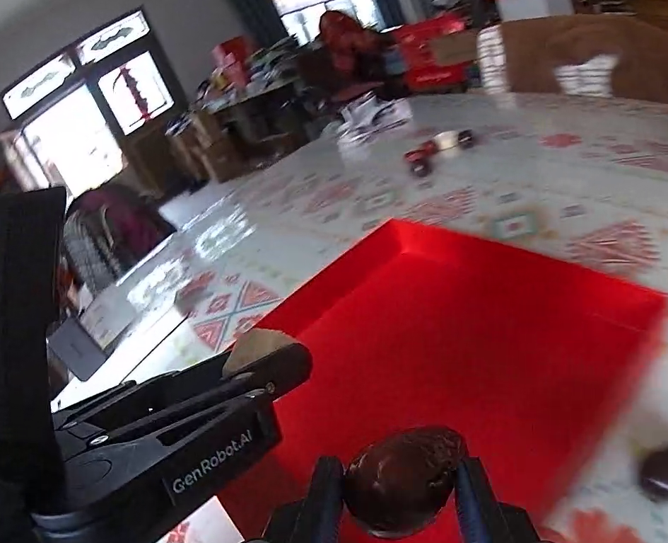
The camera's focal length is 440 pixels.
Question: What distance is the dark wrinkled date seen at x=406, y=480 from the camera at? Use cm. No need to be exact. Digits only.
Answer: 10

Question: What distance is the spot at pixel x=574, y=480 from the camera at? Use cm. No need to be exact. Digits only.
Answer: 16

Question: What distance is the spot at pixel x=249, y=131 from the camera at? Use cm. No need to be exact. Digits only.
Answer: 420

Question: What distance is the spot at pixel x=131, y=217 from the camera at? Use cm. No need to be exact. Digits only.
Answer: 122

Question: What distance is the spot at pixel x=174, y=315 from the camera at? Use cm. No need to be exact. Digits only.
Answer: 45

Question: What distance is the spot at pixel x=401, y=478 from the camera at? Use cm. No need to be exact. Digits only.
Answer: 10

